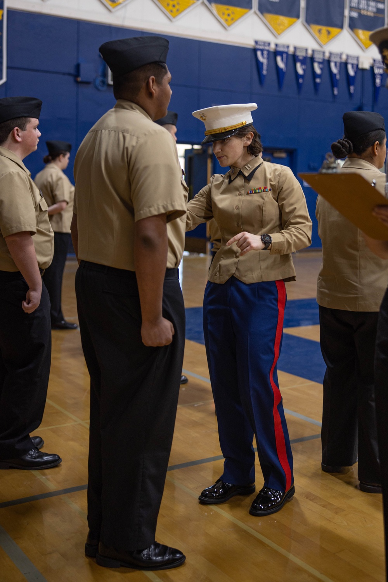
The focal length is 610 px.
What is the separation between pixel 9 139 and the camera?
2979 millimetres

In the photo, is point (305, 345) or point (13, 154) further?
point (305, 345)

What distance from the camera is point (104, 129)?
199 centimetres

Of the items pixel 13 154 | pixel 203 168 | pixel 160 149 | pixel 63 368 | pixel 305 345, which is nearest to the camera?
pixel 160 149

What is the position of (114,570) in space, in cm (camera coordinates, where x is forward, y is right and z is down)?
(215, -28, 98)

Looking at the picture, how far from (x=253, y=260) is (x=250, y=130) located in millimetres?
567

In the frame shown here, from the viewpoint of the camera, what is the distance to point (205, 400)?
4.10 m

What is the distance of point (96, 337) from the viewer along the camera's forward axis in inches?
81.3

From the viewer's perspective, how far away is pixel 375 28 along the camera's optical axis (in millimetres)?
14250

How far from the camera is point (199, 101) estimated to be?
1252 centimetres

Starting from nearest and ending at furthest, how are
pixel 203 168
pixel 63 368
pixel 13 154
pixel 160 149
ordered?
pixel 160 149
pixel 13 154
pixel 63 368
pixel 203 168

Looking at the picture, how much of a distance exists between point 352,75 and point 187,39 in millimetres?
4221

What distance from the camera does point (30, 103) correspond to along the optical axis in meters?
3.03

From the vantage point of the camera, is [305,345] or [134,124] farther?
[305,345]

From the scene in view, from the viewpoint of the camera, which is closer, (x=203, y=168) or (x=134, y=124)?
(x=134, y=124)

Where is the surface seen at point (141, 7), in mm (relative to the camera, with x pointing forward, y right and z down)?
(11422, -977, -5272)

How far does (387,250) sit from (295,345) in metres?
3.88

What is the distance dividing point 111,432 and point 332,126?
13259 millimetres

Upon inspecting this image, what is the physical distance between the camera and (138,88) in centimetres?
201

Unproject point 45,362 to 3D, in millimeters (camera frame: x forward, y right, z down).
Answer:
(3084, -742, 361)

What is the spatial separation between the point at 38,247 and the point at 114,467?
1411mm

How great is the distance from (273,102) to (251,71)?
82 cm

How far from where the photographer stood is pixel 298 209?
8.55 ft
